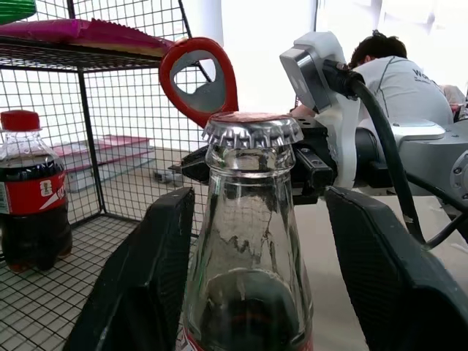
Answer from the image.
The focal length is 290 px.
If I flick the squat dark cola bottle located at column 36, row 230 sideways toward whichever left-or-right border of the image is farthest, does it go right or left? right
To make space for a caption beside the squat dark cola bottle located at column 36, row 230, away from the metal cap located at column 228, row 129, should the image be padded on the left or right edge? left
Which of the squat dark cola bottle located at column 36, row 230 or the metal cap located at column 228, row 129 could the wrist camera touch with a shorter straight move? the metal cap
